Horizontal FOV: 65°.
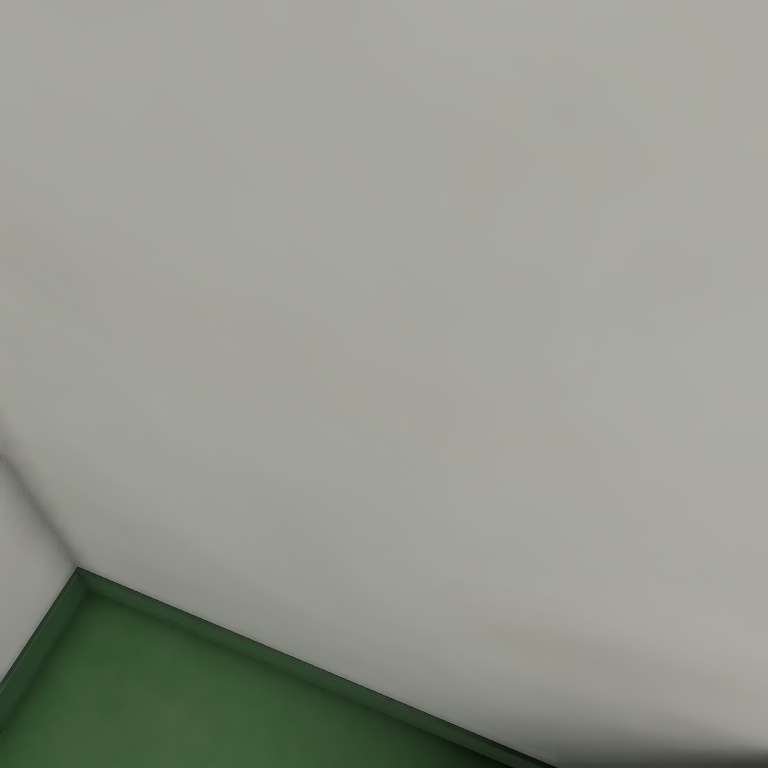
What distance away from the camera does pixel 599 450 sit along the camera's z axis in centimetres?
26.6

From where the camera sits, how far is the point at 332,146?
0.625ft

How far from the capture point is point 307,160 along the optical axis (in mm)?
198

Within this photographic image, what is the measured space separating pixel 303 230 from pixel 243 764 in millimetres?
908

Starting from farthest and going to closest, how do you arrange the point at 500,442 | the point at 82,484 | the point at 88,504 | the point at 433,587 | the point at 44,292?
the point at 88,504
the point at 82,484
the point at 433,587
the point at 44,292
the point at 500,442

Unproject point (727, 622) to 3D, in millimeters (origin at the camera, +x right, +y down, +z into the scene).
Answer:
(203, 141, 353)

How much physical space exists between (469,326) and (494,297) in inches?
0.76

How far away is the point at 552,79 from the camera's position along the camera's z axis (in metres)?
0.154

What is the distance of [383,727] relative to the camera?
936 millimetres

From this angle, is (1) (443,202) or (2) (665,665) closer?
(1) (443,202)

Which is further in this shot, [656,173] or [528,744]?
[528,744]

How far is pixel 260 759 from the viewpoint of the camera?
87.8 cm

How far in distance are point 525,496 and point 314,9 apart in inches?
9.57

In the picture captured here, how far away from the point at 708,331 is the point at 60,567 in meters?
0.868

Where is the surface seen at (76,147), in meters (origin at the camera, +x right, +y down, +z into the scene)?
(-0.117, -0.090, 0.227)

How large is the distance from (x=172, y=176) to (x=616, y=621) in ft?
1.250

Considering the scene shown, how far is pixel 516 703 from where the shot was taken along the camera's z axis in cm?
66.1

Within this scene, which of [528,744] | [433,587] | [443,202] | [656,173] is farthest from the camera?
[528,744]

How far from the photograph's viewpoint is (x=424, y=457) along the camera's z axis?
0.320 m

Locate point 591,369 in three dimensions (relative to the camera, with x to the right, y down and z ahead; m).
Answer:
(0.080, -0.006, 0.229)

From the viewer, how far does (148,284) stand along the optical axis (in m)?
0.280

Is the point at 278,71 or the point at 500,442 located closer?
the point at 278,71
